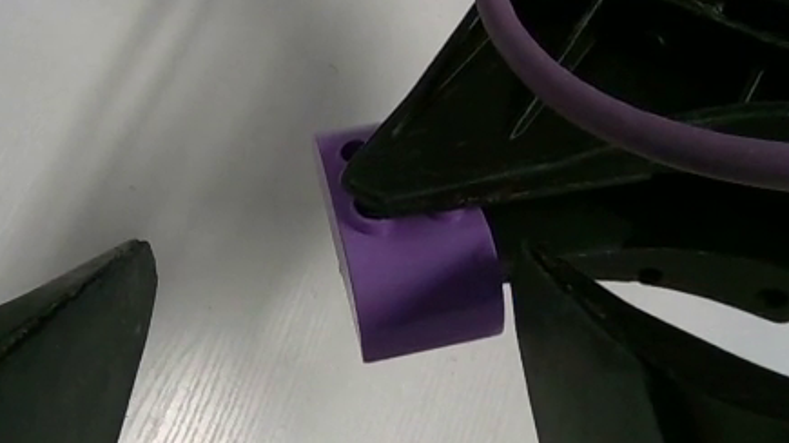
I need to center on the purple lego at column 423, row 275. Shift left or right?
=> right
